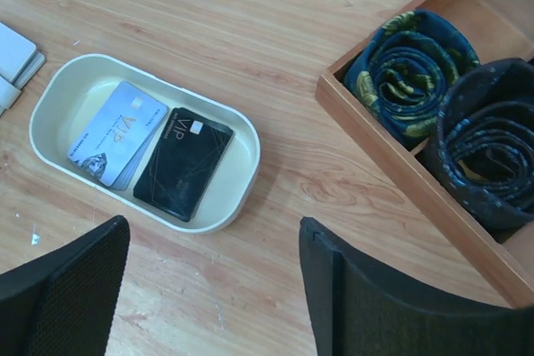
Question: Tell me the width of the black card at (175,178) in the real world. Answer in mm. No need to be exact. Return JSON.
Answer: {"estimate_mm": 54}

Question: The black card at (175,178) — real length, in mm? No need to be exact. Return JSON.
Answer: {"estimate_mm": 86}

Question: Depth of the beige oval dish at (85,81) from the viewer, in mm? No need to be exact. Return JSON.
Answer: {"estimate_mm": 350}

